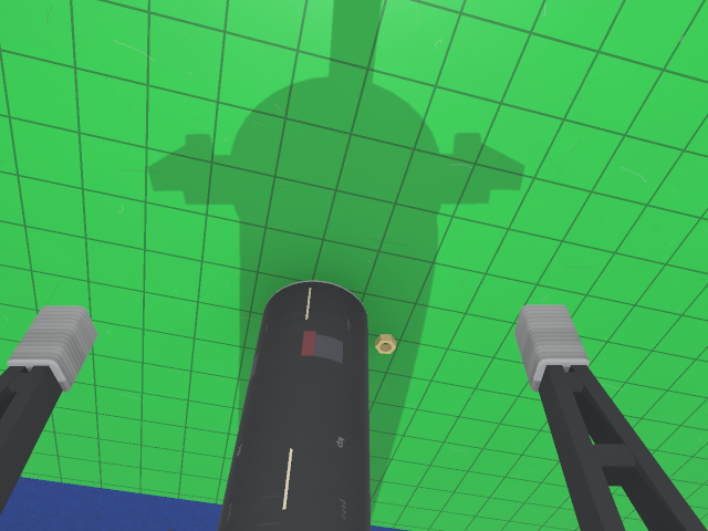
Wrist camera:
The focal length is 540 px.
Need the camera-distance difference: the nut @ (385, 347) minus the can @ (304, 418). Tell me briefly.
Answer:
The additional distance from the camera to the nut @ (385, 347), beyond the can @ (304, 418), is 3.7 inches.
Which of point (628, 352) and point (627, 74) is at the greater distance from the camera? Tell me briefly.
Answer:
Checking point (628, 352) against point (627, 74), the farther from the camera turns out to be point (628, 352).
Please report the distance between the lens and point (461, 106). Tell me briefly.
Answer:
From where the picture was taken, point (461, 106) is about 8.3 inches away.
